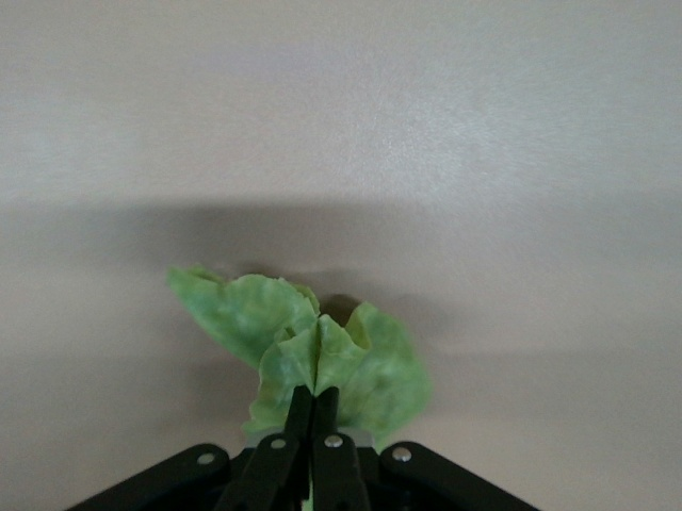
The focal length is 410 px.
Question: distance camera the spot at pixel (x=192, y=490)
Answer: Roughly 10.1 cm

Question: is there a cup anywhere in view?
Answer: no, there's no cup

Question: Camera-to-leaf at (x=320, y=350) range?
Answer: Roughly 15.3 cm

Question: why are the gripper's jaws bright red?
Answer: they're not red, they're black

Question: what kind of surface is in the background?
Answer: it's a plain, smooth, pale beige-grey surface with some soft shadows on it.

